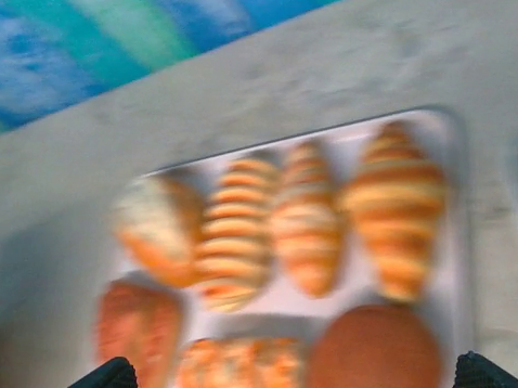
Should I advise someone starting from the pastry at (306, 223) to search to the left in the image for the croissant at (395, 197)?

No

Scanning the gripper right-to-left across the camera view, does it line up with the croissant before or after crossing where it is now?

Before

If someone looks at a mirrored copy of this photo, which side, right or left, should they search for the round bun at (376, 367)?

Left

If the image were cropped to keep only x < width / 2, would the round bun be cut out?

Yes

